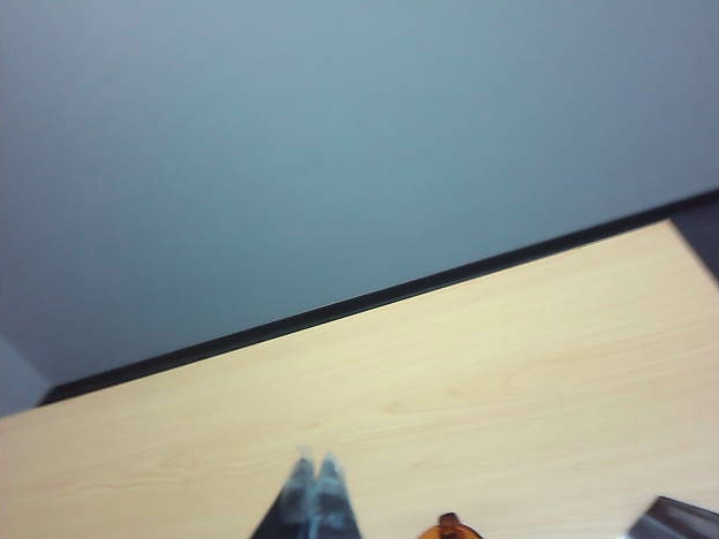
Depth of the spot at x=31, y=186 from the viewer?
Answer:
1.94 m
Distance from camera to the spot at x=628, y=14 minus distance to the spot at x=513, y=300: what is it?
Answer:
0.86 m
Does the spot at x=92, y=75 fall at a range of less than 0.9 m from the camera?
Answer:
no
